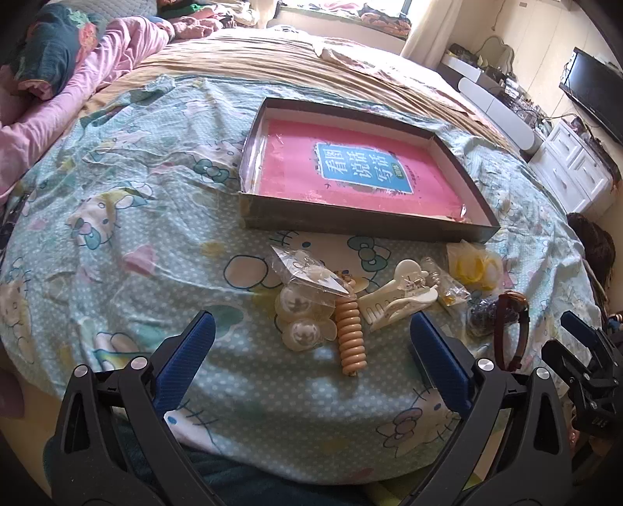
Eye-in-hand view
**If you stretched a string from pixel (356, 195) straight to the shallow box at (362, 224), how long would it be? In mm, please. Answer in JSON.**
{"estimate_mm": 62}

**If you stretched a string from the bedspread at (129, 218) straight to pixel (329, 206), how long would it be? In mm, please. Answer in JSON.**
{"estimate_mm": 190}

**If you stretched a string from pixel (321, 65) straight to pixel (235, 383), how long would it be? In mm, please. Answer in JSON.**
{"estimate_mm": 818}

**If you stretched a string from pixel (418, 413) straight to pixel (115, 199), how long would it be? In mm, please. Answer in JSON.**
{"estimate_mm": 343}

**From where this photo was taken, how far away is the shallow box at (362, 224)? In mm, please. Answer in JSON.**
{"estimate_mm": 209}

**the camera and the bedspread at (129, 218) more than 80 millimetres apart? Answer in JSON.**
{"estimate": true}

